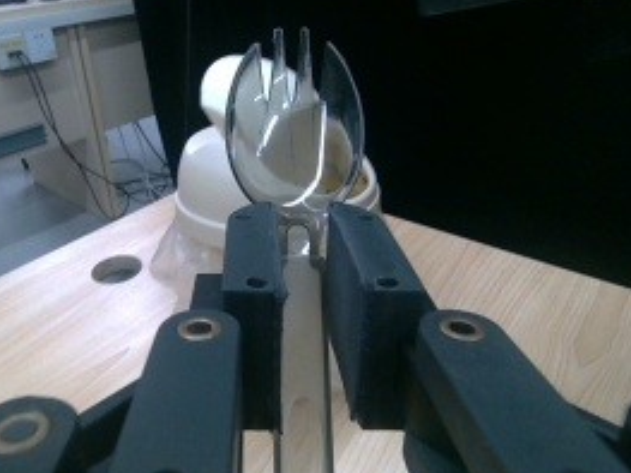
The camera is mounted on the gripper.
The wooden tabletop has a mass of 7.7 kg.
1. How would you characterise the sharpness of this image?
The image is somewhat soft, with limited fine detail.
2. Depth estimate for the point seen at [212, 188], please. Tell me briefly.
Around 29.1 cm.
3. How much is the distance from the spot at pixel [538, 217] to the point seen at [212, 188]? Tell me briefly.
About 78.7 cm.
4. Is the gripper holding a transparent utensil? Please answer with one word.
Yes
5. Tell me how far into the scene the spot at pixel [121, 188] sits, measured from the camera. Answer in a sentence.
I'd say 177.6 cm.
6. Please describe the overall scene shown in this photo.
A dark gripper holds a clear, fork-tipped utensil upright above a light wood-grain tabletop. Behind it stands a white object with a rounded top, with clear plastic hanging from its lower edge, against a black backdrop. At the left, part of a room is visible with cables and a white socket fixture.
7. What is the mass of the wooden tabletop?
The wooden tabletop has a mass of 7.7 kg.
